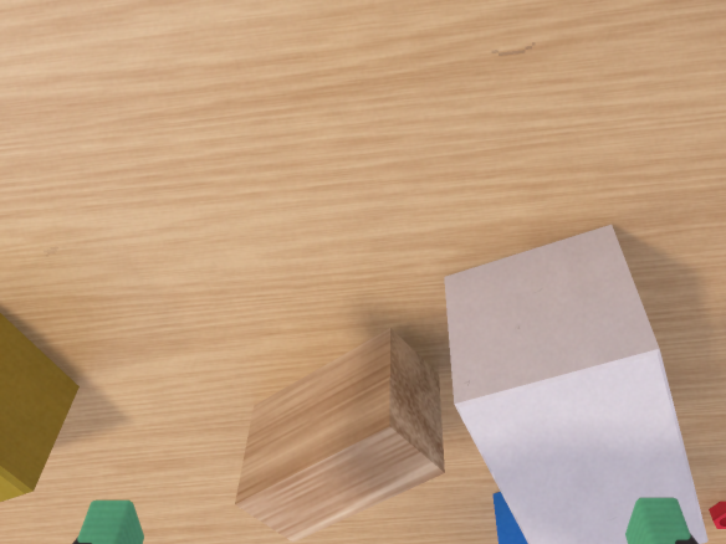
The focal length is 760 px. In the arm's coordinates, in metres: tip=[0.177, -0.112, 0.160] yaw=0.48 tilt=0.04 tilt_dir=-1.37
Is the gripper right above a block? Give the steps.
Block: pixel (567, 396)
Going straight down, the gripper lands at: (389, 224)
Error right in the picture ~ 0.037 m
Error up in the picture ~ -0.013 m
Picture right, in the arm's axes = (cos(yaw), sin(yaw)) = (cos(0.48), sin(0.48)) = (0.887, 0.462)
Picture up, in the arm's axes = (-sin(yaw), cos(yaw)) = (-0.462, 0.887)
Move = error right * picture right + error up * picture up = 0.037 * (0.887, 0.462) + (-0.013) * (-0.462, 0.887) = (0.039, 0.006) m
New position = tip + move = (0.177, -0.112) + (0.039, 0.006) = (0.216, -0.106) m
Distance to move = sqrt(0.039**2 + 0.006**2) = 0.039 m
Lined up (within 0.02 m)? 0.039 >= 0.02, so no
